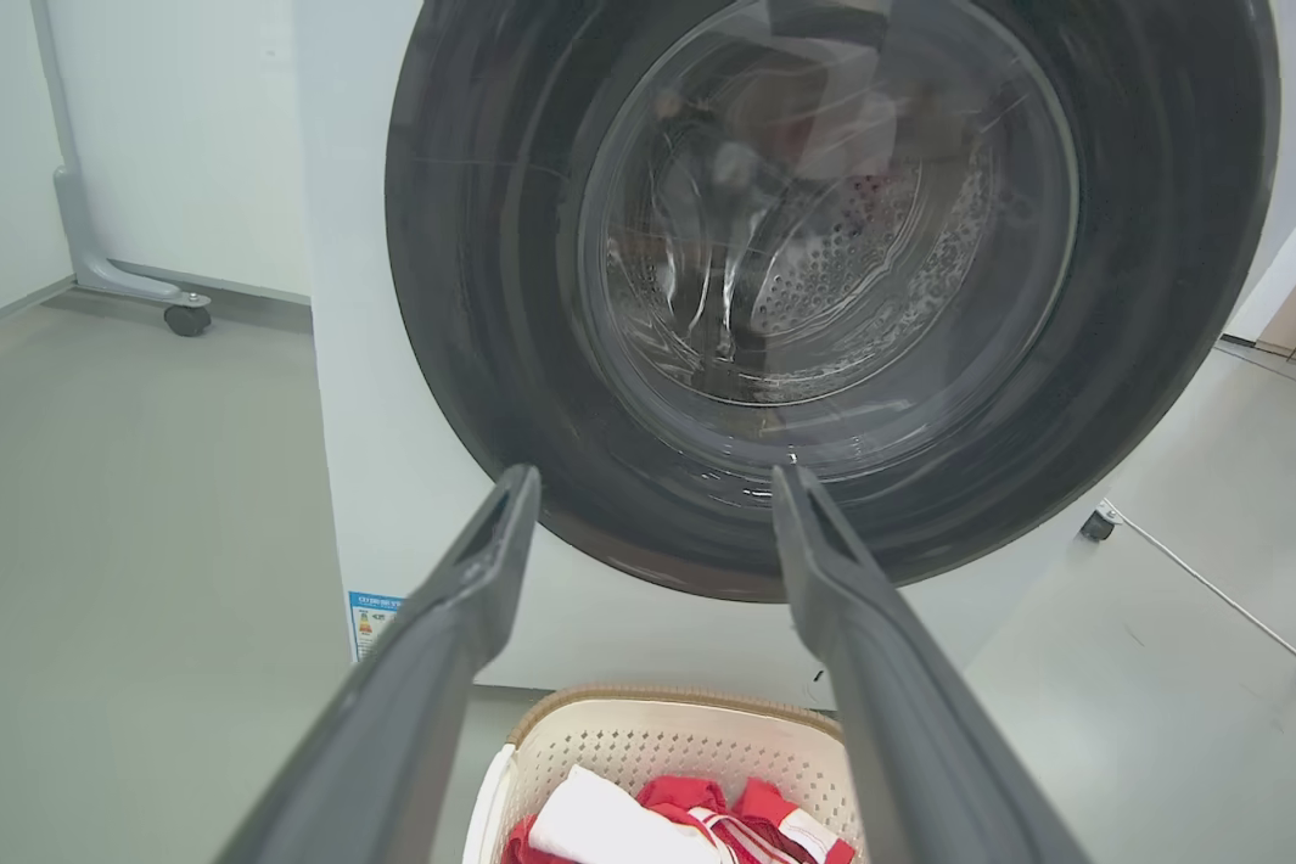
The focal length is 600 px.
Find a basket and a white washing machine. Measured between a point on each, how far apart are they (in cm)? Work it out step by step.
Basket: pixel (635, 734), depth ≈ 51.1 cm
White washing machine: pixel (836, 235), depth ≈ 37.9 cm
Difference in the image plane ≈ 39.9 cm
Depth difference = 51.1 - 37.9 = 13.2 cm
Straight-line distance = sqrt(difference in the image plane^2 + depth difference^2) = sqrt(39.9^2 + 13.2^2) = 42.0 cm
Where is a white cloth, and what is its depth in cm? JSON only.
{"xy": [593, 829], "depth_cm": 42.6}
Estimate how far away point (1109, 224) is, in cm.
33.9
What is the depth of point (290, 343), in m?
1.022
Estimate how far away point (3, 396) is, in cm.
75.3
